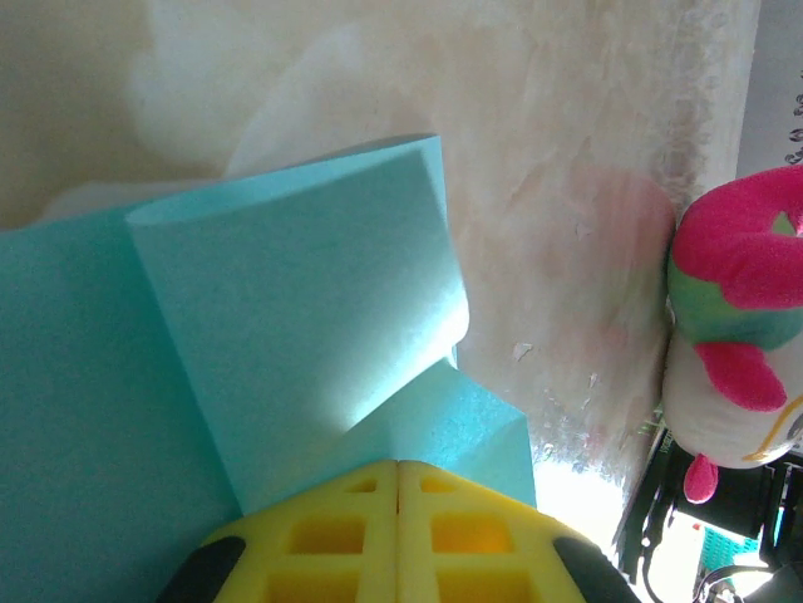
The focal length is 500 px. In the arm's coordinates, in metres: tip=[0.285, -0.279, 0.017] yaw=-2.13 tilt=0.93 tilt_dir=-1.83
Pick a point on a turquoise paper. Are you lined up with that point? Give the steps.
Turquoise paper: at (207, 344)
Going straight down, the gripper lands at: (374, 475)
Gap right in the image ≈ -0.035 m
Gap up in the image ≈ 0.036 m
Image right, in the arm's axes = (cos(yaw), sin(yaw)) = (cos(-2.13), sin(-2.13)) = (-0.531, -0.848)
Image up, in the arm's axes = (-sin(yaw), cos(yaw)) = (0.848, -0.531)
Move = gap right × image right + gap up × image up = -0.035 × (-0.531, -0.848) + 0.036 × (0.848, -0.531) = (0.049, 0.011) m
New position = tip + move = (0.285, -0.279) + (0.049, 0.011) = (0.334, -0.268) m
Distance to move = √(0.049² + 0.011²) = 0.050 m
Lined up (within 0.02 m)? 0.050 ≥ 0.02, so no
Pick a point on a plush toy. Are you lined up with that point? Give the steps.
Plush toy: at (734, 363)
Going straight down, the gripper lands at: (374, 475)
Gap right in the image ≈ 0.257 m
Gap up in the image ≈ -0.035 m (as if seen from straight overhead; perspective puts the point's pixel above the landing spot)
Image right, in the arm's axes = (cos(yaw), sin(yaw)) = (cos(-2.13), sin(-2.13)) = (-0.531, -0.848)
Image up, in the arm's axes = (-sin(yaw), cos(yaw)) = (0.848, -0.531)
Move = gap right × image right + gap up × image up = 0.257 × (-0.531, -0.848) + (-0.035) × (0.848, -0.531) = (-0.166, -0.199) m
New position = tip + move = (0.285, -0.279) + (-0.166, -0.199) = (0.119, -0.478) m
Distance to move = √((-0.166)² + (-0.199)²) = 0.259 m
Lined up (within 0.02 m)? 0.259 ≥ 0.02, so no
